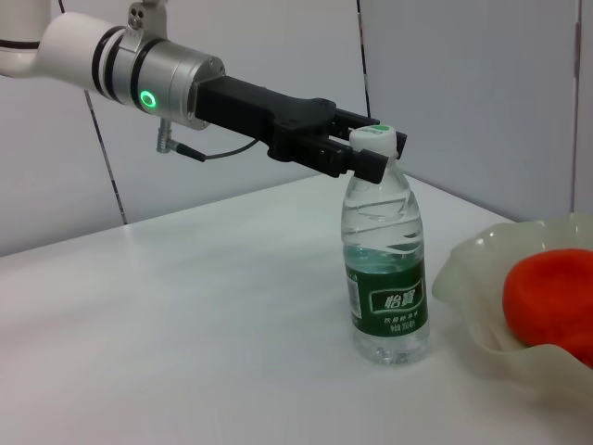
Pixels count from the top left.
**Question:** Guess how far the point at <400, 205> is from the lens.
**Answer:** approx. 38.2 centimeters

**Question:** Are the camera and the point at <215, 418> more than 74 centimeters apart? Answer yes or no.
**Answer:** no

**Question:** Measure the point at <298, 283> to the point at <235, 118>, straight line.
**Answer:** approx. 23.3 centimeters

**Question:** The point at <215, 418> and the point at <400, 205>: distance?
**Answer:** approx. 20.2 centimeters

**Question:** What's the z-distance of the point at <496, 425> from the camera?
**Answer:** approx. 36.2 centimeters

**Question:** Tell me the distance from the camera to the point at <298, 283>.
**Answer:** approx. 57.5 centimeters

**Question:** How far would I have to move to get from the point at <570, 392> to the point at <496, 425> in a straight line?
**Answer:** approx. 5.1 centimeters

